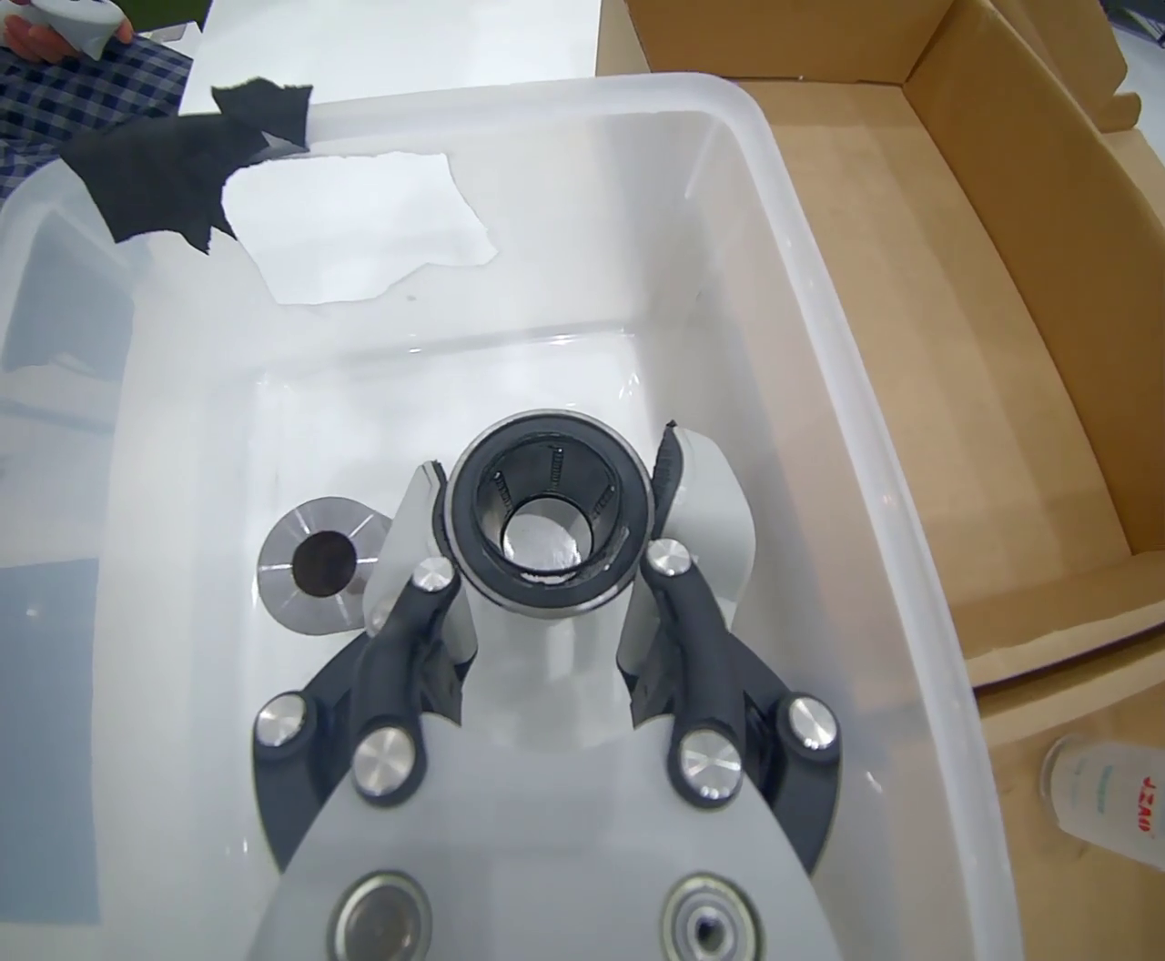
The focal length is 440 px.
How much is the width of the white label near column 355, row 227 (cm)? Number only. 7.0
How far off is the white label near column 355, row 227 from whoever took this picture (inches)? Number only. 5.2
